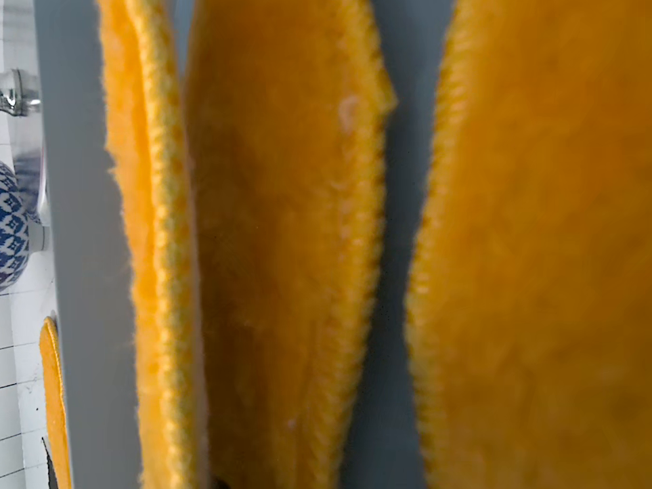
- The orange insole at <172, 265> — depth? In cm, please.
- Approx. 7.1 cm
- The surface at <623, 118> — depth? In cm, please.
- Approx. 5.7 cm
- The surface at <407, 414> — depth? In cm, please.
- Approx. 8.3 cm
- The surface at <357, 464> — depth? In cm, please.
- Approx. 9.1 cm
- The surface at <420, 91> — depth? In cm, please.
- Approx. 7.4 cm
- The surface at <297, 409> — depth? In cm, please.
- Approx. 9.3 cm
